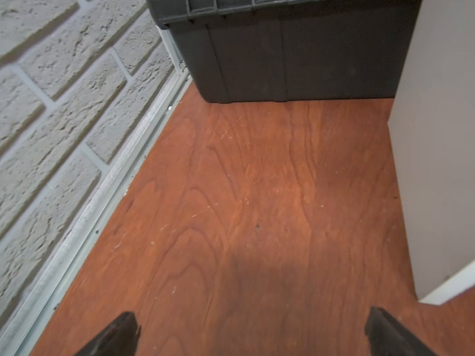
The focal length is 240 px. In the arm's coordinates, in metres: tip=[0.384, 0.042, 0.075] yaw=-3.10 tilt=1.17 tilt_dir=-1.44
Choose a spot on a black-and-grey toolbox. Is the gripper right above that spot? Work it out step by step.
Black-and-grey toolbox: at (288, 36)
Going straight down, the gripper lands at: (277, 340)
Offset right in the picture ≈ 0.031 m
Offset up in the picture ≈ 0.204 m
Picture right, in the arm's axes = (cos(yaw), sin(yaw)) = (cos(-3.10), sin(-3.10)) = (-0.999, -0.042)
Picture up, in the arm's axes = (-sin(yaw), cos(yaw)) = (0.042, -0.999)
Move = offset right * picture right + offset up * picture up = 0.031 * (-0.999, -0.042) + 0.204 * (0.042, -0.999) = (-0.022, -0.205) m
New position = tip + move = (0.384, 0.042) + (-0.022, -0.205) = (0.362, -0.163) m
Length of the move = sqrt((-0.022)^2 + (-0.205)^2) = 0.206 m
Lined up (within 0.02 m)? 0.206 >= 0.02, so no
